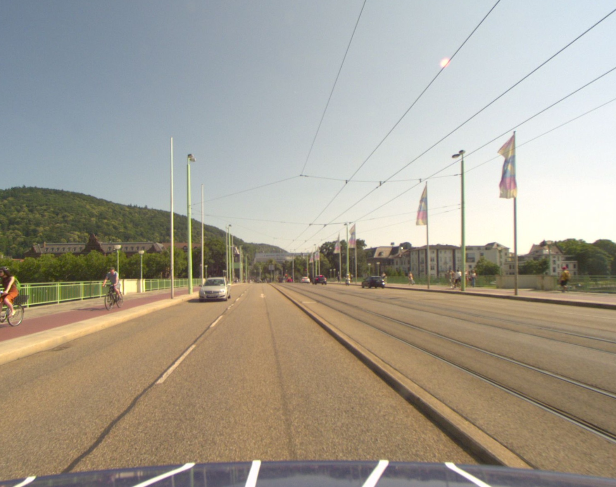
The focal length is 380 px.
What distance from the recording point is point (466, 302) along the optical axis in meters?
21.2

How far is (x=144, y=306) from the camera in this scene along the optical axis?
16.9m

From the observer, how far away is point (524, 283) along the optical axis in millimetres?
32208

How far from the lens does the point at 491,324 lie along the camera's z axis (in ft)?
38.7

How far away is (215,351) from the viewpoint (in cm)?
795

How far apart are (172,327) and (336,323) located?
5.26 meters

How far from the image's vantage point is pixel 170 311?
16.7 m

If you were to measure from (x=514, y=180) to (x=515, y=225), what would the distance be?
268 cm

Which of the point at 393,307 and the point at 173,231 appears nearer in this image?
the point at 393,307

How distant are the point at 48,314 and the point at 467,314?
15.7 meters

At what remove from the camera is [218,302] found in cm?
2162

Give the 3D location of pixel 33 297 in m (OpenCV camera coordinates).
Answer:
(-12.09, 2.34, 14.83)

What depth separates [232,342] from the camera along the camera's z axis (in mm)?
8972

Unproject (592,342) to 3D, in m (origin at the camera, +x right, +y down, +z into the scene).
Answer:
(6.12, 2.21, 9.07)

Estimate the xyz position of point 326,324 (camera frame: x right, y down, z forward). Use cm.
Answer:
(45, 243, 1127)

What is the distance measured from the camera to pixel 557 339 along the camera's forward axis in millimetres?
9474

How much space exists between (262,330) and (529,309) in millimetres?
12800

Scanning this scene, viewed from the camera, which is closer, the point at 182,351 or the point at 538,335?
the point at 182,351

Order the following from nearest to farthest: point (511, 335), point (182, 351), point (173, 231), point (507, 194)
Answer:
1. point (182, 351)
2. point (511, 335)
3. point (173, 231)
4. point (507, 194)

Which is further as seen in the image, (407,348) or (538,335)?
(538,335)

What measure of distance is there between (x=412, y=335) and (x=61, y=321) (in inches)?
434

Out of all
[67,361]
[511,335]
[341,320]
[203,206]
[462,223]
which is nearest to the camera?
[67,361]

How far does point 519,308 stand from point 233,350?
15267 mm
